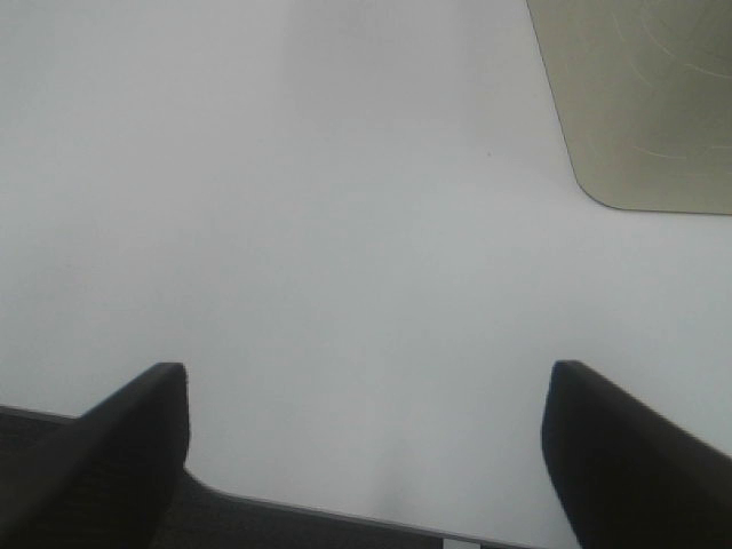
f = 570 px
How far off is the beige box at (x=652, y=103) from the hand's fingertips? Give it in centimeters. 31 centimeters
